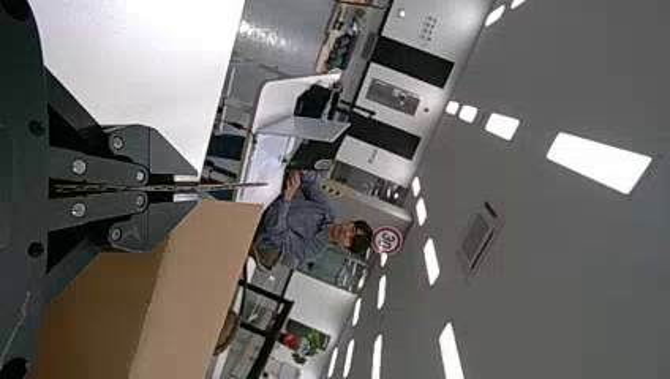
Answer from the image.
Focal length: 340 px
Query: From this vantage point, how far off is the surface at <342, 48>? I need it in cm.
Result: 502 cm
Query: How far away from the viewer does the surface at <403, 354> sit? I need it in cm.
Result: 523 cm
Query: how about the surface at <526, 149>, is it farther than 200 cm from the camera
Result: yes
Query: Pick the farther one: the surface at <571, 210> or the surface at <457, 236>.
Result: the surface at <457, 236>
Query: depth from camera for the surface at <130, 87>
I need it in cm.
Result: 35 cm
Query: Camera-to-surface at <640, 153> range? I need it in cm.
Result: 223 cm
